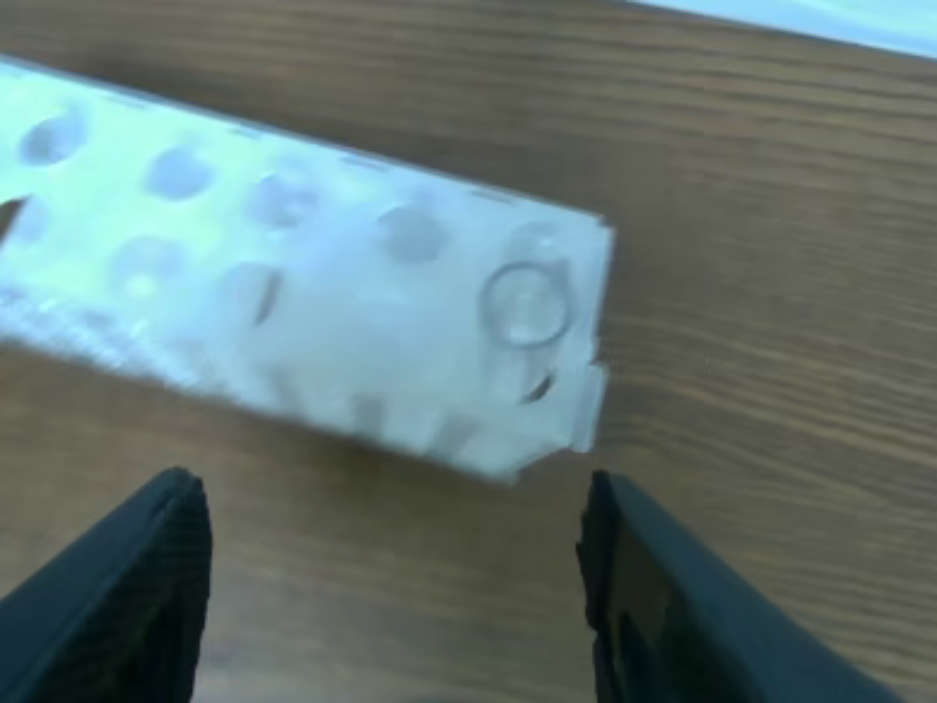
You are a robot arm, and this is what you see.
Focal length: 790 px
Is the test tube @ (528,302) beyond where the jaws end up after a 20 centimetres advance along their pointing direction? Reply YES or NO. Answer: NO
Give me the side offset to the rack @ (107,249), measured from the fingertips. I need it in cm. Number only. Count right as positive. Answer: -7
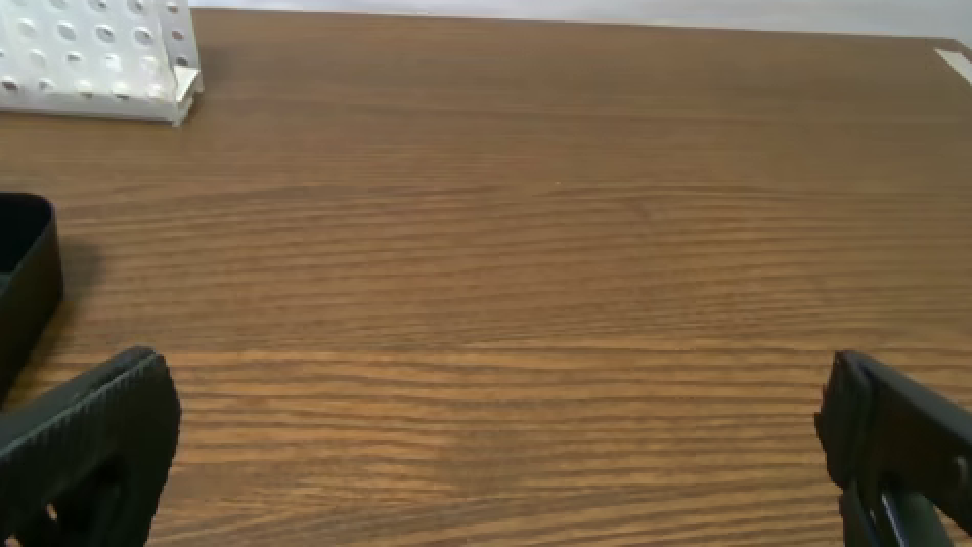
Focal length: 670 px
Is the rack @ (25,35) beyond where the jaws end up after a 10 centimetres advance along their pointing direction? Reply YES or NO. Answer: YES
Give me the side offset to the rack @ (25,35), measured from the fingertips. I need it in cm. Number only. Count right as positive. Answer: -30
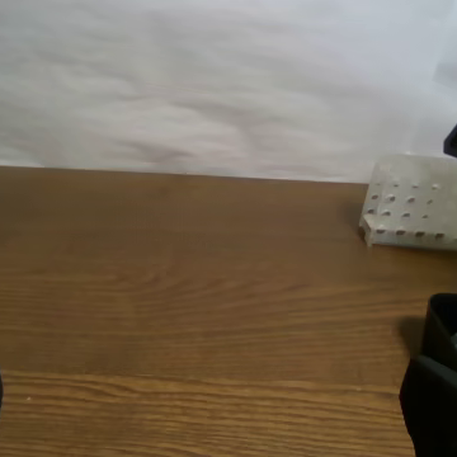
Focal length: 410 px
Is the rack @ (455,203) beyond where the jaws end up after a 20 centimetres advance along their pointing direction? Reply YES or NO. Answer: YES
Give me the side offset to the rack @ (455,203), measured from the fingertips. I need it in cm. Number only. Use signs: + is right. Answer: +27
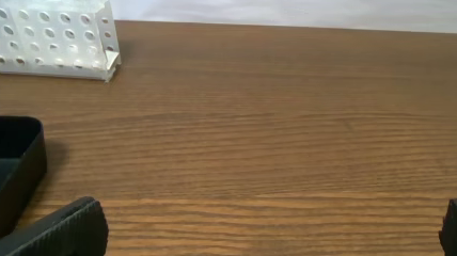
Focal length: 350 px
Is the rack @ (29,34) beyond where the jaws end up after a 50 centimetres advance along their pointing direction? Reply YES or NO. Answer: NO
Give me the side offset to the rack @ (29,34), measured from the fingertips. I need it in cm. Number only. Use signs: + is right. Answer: -30
